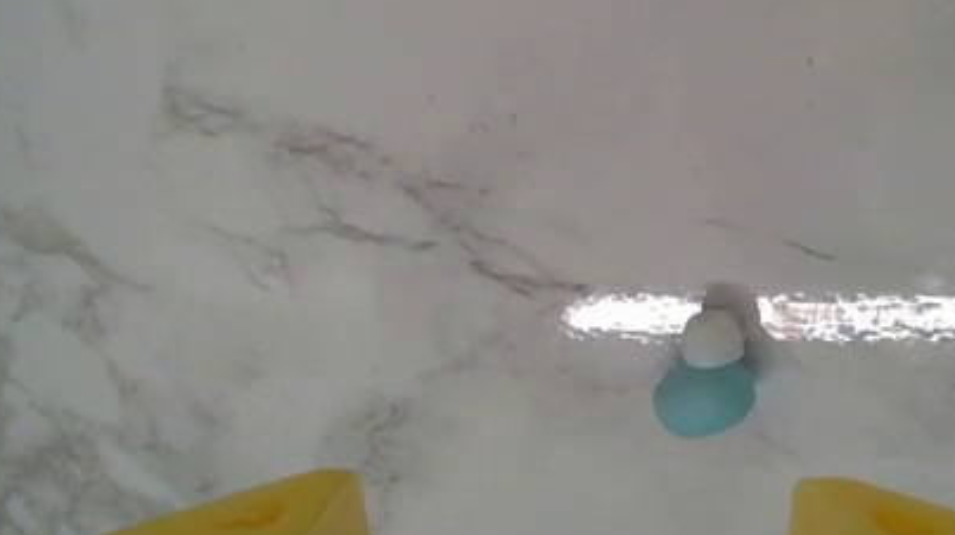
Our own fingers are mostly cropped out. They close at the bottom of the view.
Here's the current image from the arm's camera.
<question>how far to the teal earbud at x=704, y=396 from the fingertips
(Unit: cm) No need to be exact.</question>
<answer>9</answer>
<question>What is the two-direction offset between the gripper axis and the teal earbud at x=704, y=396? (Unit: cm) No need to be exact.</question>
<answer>right: 2 and down: 5</answer>
